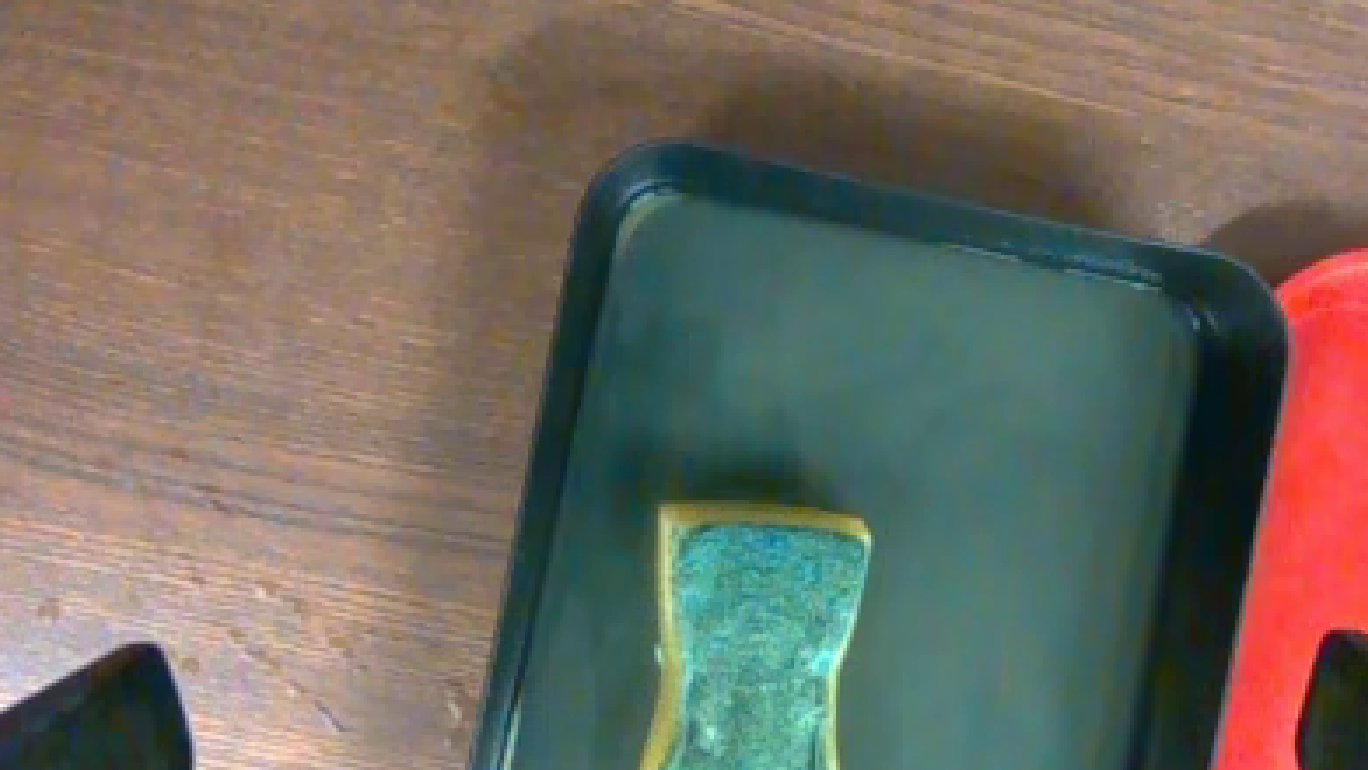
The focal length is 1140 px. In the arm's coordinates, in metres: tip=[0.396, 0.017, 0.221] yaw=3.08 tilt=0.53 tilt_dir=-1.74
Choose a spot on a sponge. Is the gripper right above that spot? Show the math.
Sponge: pixel (760, 565)
Going straight down, the gripper lands at: (697, 478)
Gap right in the image ≈ 0.016 m
Gap up in the image ≈ -0.020 m
Image right, in the arm's axes = (cos(yaw), sin(yaw)) = (cos(3.08), sin(3.08)) = (-0.998, 0.062)
Image up, in the arm's axes = (-sin(yaw), cos(yaw)) = (-0.062, -0.998)
Move = gap right × image right + gap up × image up = 0.016 × (-0.998, 0.062) + (-0.020) × (-0.062, -0.998) = (-0.015, 0.021) m
Target = tip + move = (0.396, 0.017) + (-0.015, 0.021) = (0.381, 0.038) m
Length of the move = √((-0.015)² + 0.021²) = 0.026 m
Lined up (within 0.02 m)? 0.026 ≥ 0.02, so no
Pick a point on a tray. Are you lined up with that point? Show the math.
Tray: pixel (984, 379)
Going straight down, the gripper lands at: (697, 478)
Gap right in the image ≈ 0.082 m
Gap up in the image ≈ 0.029 m
Image right, in the arm's axes = (cos(yaw), sin(yaw)) = (cos(3.08), sin(3.08)) = (-0.998, 0.062)
Image up, in the arm's axes = (-sin(yaw), cos(yaw)) = (-0.062, -0.998)
Move = gap right × image right + gap up × image up = 0.082 × (-0.998, 0.062) + 0.029 × (-0.062, -0.998) = (-0.084, -0.024) m
Target = tip + move = (0.396, 0.017) + (-0.084, -0.024) = (0.312, -0.007) m
Length of the move = √((-0.084)² + (-0.024)²) = 0.087 m
Lined up (within 0.02 m)? 0.087 ≥ 0.02, so no
